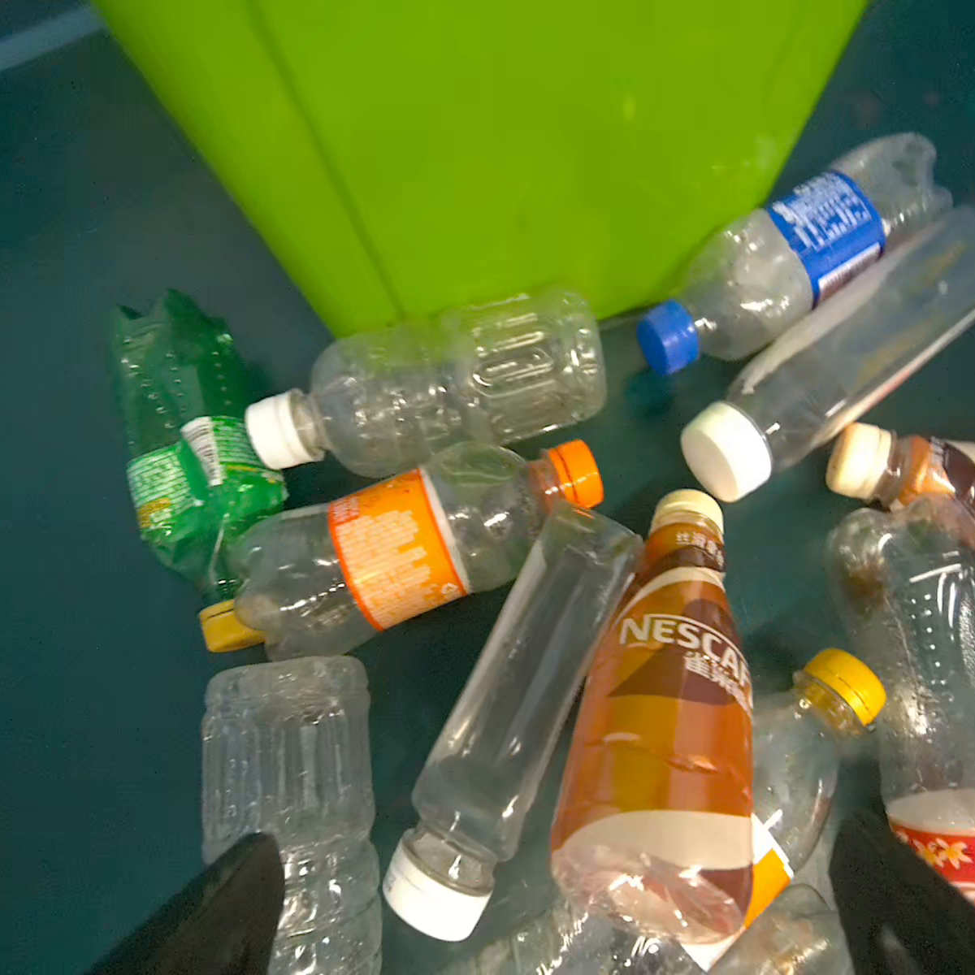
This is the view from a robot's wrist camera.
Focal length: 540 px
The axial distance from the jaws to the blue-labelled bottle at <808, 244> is 218 mm.
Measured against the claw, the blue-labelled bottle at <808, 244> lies right.
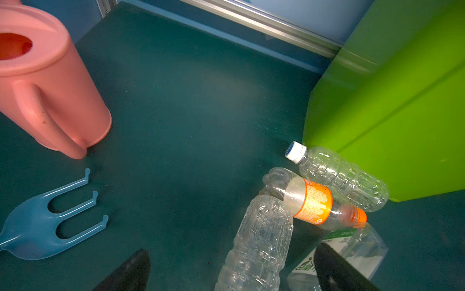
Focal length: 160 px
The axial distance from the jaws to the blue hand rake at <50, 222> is 76 mm.
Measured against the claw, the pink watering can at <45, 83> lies left.
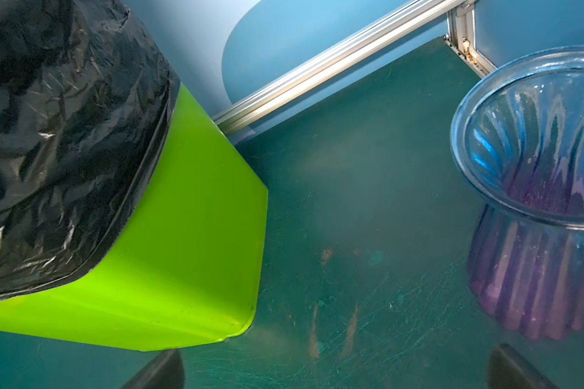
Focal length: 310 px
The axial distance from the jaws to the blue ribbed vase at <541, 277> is 91 mm.
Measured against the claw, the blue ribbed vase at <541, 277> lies right.
